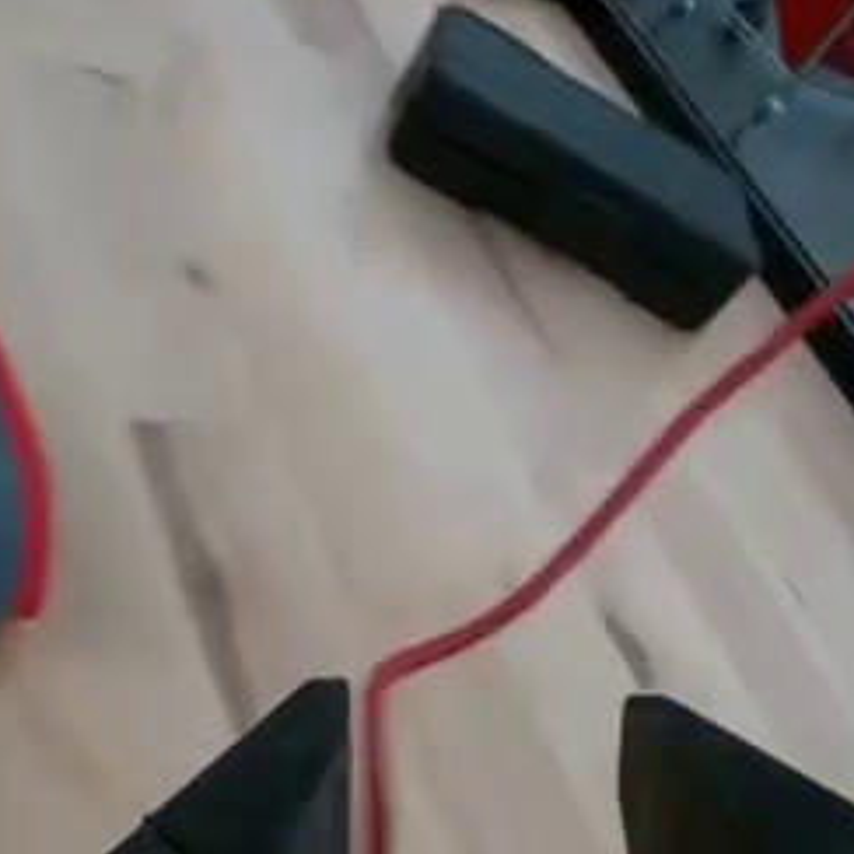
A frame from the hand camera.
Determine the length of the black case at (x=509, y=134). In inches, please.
Along its longest axis, the black case at (x=509, y=134) measures 6.2 inches.
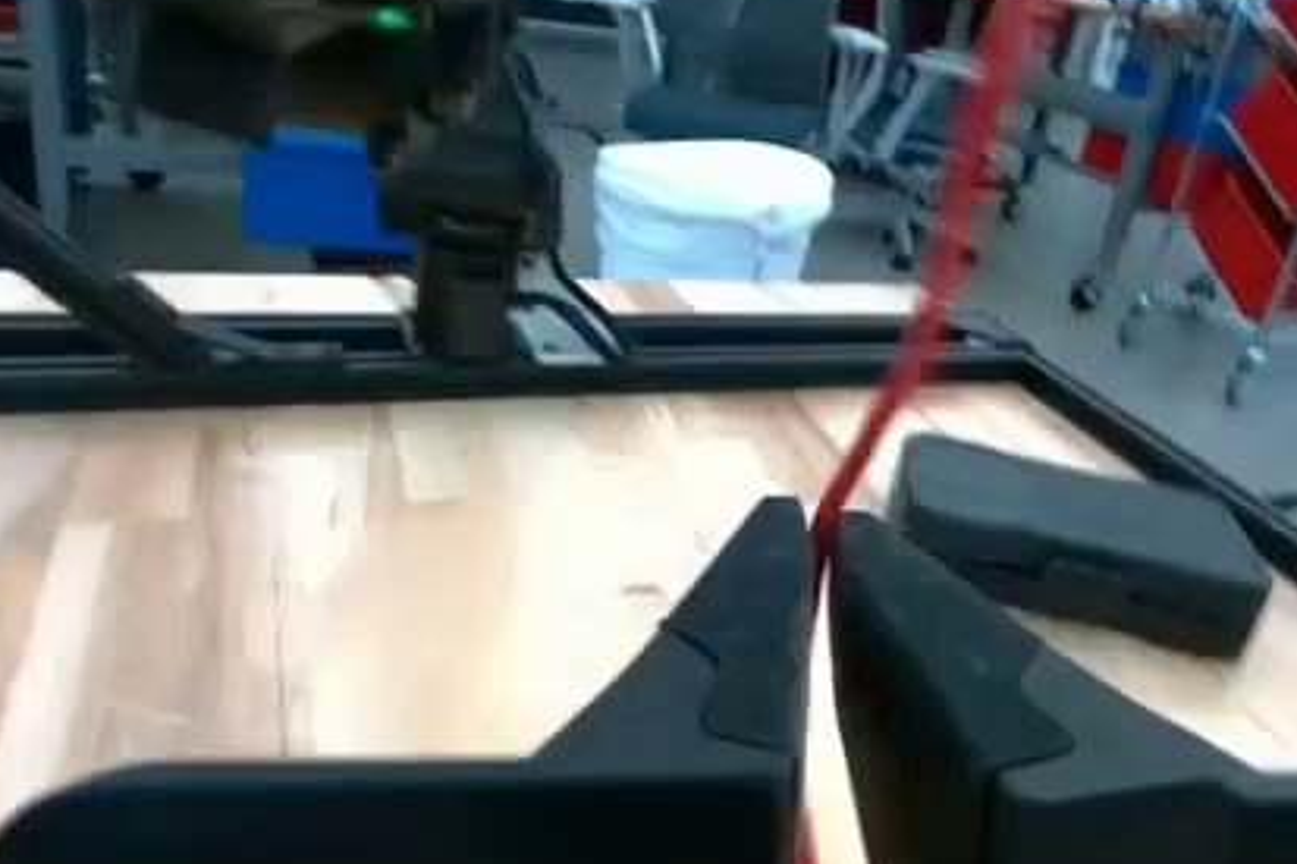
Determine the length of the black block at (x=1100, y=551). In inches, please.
Along its longest axis, the black block at (x=1100, y=551) measures 6.1 inches.
